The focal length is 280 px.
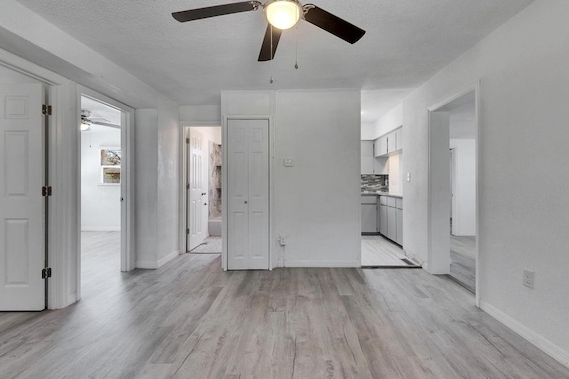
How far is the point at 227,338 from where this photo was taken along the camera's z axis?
84.1 inches

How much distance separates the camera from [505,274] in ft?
7.27

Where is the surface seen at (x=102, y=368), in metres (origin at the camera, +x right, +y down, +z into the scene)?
(-1.14, 1.12, 1.84)

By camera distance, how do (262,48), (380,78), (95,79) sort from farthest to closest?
1. (380,78)
2. (95,79)
3. (262,48)

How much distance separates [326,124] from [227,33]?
1800 mm

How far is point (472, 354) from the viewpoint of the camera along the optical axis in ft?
6.09

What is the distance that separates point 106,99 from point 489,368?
4.29 meters

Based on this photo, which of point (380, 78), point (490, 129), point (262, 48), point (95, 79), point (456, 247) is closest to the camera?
point (262, 48)

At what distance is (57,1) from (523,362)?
12.9ft

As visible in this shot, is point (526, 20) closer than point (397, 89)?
Yes

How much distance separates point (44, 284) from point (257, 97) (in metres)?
3.01

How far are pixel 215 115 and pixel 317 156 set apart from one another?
1.89m

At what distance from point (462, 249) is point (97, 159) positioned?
27.0 feet

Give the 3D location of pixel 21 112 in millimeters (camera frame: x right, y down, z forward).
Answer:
(-2350, -695, 2597)

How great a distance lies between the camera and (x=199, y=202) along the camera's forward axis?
5.14 meters

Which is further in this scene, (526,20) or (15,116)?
(15,116)

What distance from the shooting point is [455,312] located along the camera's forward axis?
8.05 ft

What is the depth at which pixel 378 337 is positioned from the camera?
6.84ft

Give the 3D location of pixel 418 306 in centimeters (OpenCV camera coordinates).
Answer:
(125, 109, 258)

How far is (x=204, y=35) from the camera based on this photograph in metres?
2.36

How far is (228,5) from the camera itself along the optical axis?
4.88 feet

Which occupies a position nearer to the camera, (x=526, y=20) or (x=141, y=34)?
(x=526, y=20)

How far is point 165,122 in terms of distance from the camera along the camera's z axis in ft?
13.6
